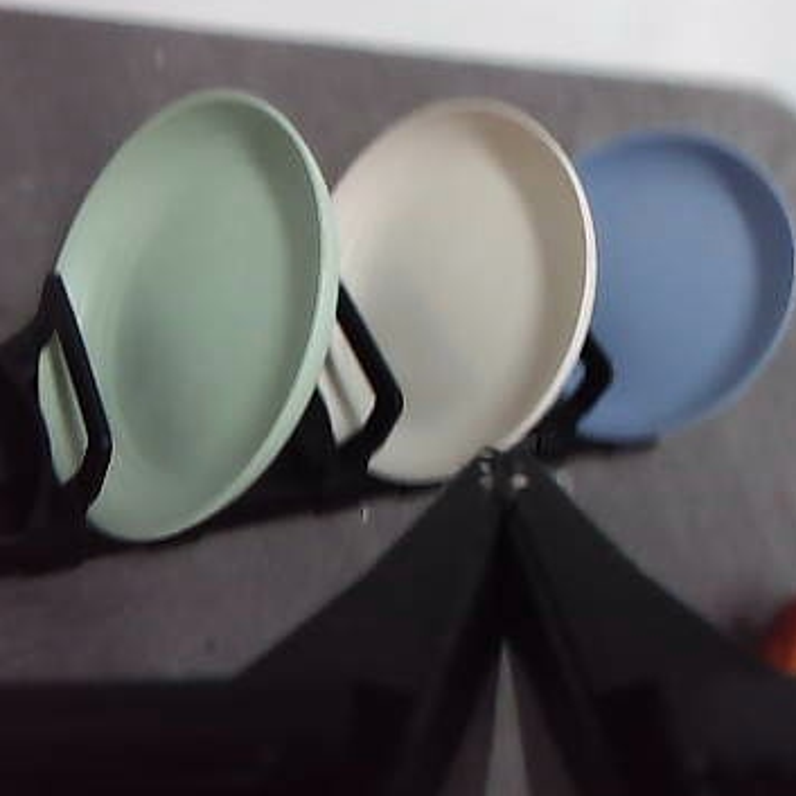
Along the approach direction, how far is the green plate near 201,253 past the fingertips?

337 millimetres.

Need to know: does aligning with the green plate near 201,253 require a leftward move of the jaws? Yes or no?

Yes.

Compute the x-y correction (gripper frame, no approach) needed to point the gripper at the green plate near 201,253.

Left: 140 millimetres, down: 86 millimetres.

